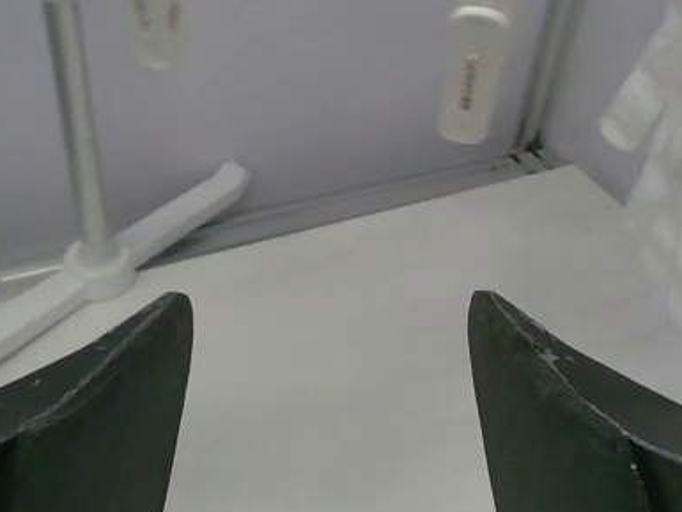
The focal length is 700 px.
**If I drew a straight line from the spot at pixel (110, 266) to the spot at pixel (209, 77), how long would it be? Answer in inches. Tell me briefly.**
It's about 7.9 in.

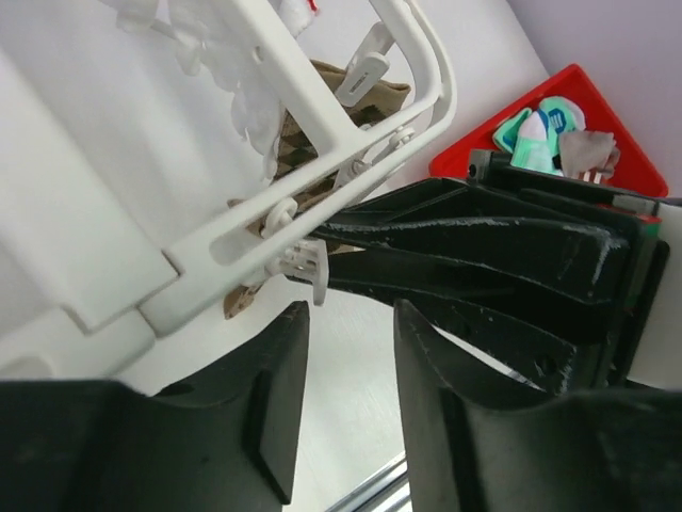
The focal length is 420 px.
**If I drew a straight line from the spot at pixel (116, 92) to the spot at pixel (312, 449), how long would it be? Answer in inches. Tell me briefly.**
It's about 18.8 in.

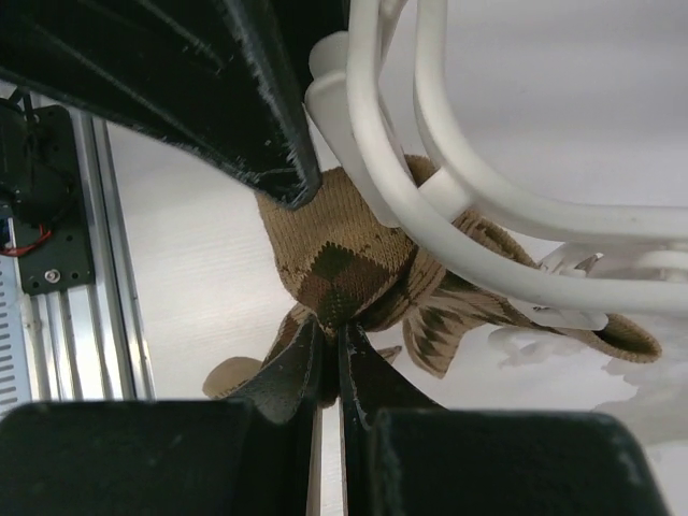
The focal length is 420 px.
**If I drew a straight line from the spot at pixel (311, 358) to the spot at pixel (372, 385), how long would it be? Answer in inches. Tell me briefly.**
It's about 0.8 in.

